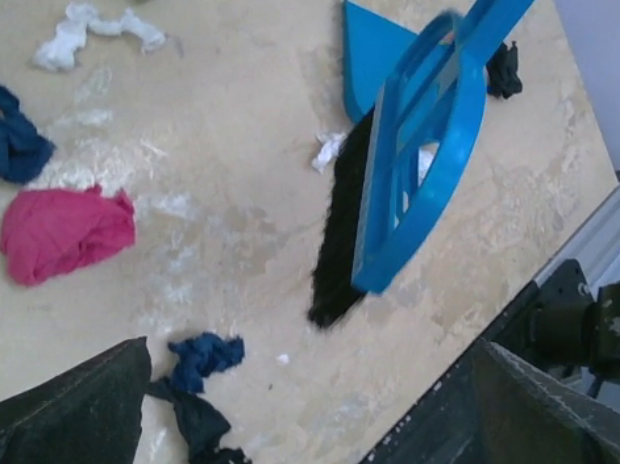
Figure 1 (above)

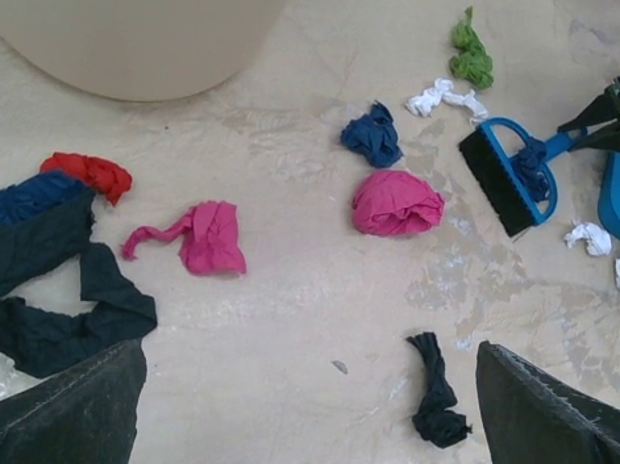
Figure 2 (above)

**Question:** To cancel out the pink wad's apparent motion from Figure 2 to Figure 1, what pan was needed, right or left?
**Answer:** left

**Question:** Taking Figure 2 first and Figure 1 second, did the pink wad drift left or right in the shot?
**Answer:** left

